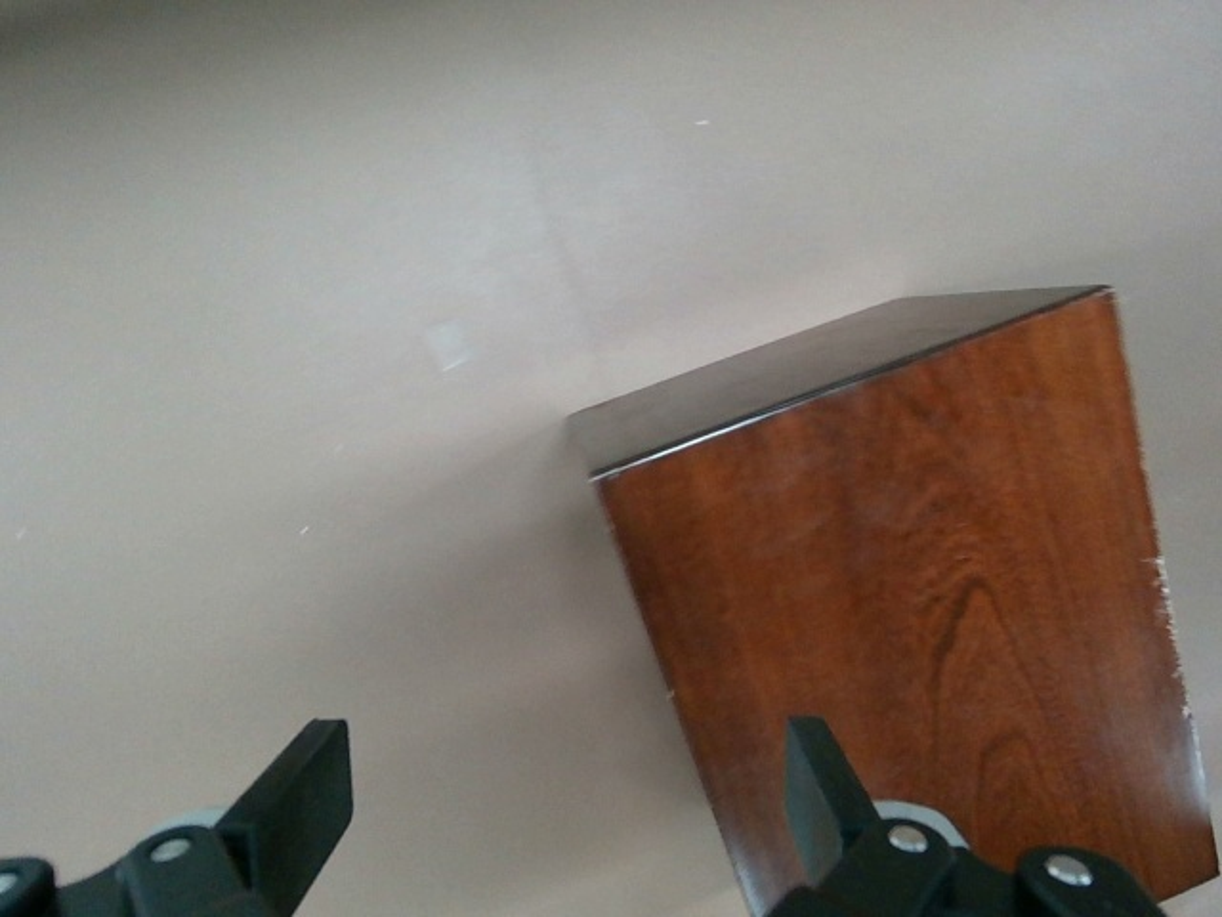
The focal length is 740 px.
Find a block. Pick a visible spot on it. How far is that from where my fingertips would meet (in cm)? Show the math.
Where the fingertips would meet: pixel (570, 746), depth ≈ 16.4 cm
Block: pixel (881, 516), depth ≈ 34.6 cm
Ahead = object depth - fingertip depth = 34.6 - 16.4 = 18.2 cm
Right of the fingertips ≈ 13.4 cm
Down from the fingertips ≈ -3.9 cm
Distance = sqrt(ahead^2 + right^2 + down^2) = sqrt(18.2^2 + 13.4^2 + (-3.9)^2) = 22.9 cm
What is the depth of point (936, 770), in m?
0.38
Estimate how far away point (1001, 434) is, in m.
0.35
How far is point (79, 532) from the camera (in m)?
0.50
